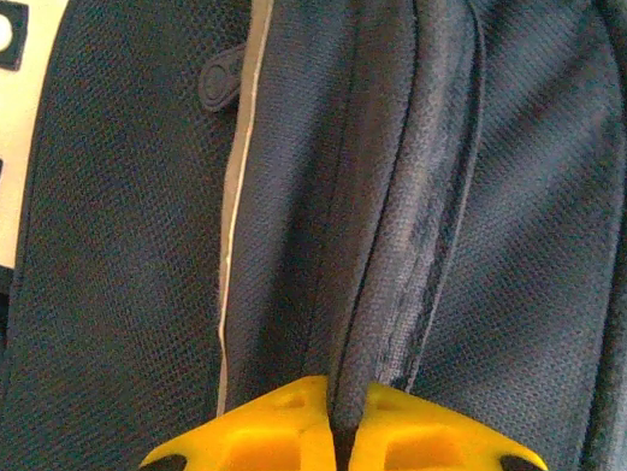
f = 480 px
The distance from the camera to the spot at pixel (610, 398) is 8.4 cm.
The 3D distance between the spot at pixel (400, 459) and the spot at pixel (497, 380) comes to 2.7 cm.
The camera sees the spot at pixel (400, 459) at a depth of 7.1 cm.
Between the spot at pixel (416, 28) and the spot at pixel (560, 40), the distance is 3.2 cm.
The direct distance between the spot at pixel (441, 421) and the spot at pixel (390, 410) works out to 0.8 cm.
